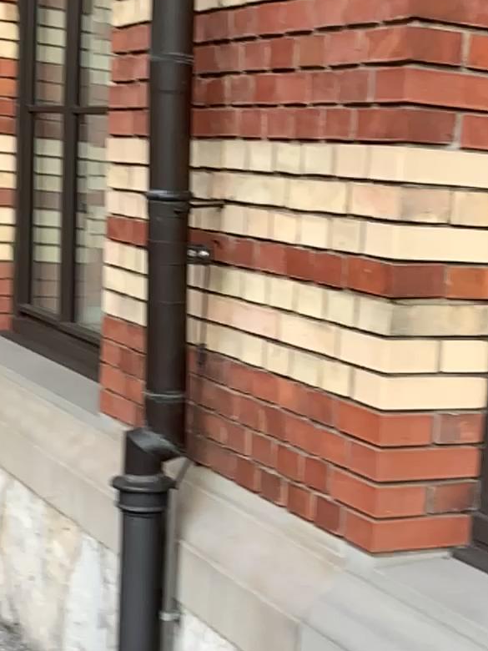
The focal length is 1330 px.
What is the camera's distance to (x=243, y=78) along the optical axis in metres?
2.97

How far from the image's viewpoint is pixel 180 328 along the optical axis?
10.4 feet

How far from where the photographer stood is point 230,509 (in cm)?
301

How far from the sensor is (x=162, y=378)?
307 cm

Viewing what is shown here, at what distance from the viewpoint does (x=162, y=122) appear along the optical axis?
3036 mm

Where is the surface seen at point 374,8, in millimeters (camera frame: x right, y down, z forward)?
(252, -604, 2586)

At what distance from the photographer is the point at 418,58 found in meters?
2.50

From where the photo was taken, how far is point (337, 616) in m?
2.49

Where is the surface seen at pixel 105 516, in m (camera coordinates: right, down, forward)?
(-0.38, 0.53, 3.69)

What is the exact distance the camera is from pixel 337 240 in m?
2.65

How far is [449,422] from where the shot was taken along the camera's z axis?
8.31 feet
